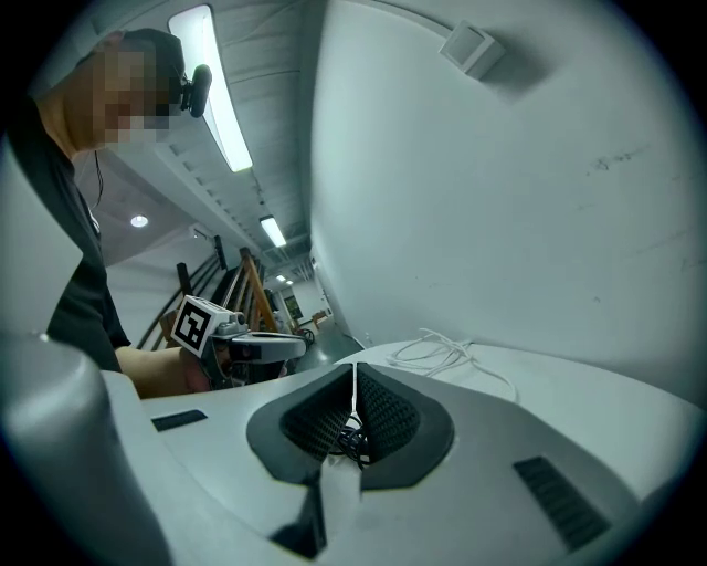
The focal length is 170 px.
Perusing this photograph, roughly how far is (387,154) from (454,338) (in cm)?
64.1

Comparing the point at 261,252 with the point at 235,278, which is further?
the point at 261,252

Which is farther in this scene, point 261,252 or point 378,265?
point 261,252

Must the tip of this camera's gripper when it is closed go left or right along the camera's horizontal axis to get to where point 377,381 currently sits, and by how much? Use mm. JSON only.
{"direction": "right", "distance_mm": 20}

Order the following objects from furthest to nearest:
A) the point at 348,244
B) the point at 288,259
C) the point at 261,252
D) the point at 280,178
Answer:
the point at 288,259, the point at 261,252, the point at 280,178, the point at 348,244

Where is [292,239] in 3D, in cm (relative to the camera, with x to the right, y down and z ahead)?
(-130.7, -89.0, 329.3)

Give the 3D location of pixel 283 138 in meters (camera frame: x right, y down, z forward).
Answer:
(-0.693, -1.388, 1.247)

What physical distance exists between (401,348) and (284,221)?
2959 mm

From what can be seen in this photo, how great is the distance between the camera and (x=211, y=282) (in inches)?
119.44

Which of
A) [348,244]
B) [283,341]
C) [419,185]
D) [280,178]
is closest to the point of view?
[283,341]

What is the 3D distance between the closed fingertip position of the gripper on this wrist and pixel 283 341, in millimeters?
128

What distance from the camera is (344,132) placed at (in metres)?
0.61

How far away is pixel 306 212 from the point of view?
8.135 feet

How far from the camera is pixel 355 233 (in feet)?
3.26

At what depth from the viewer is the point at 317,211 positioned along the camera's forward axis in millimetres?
1732

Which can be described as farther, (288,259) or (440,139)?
(288,259)

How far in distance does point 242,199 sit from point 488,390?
8.612 feet

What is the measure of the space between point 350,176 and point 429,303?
26.88 inches

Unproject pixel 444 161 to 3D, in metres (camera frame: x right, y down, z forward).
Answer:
(0.203, -0.272, 0.303)

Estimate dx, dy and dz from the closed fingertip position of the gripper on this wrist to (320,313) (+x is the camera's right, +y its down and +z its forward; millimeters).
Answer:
(-809, 698, 3800)

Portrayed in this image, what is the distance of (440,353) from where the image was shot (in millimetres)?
437

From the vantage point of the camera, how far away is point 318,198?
1485mm

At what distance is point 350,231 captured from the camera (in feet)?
3.47

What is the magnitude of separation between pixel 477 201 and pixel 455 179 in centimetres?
7.1

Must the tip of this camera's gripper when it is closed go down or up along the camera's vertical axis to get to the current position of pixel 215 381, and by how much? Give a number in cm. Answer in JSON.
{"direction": "down", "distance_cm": 7.7}

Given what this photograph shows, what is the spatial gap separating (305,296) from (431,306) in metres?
3.66

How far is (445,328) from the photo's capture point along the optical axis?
0.52 meters
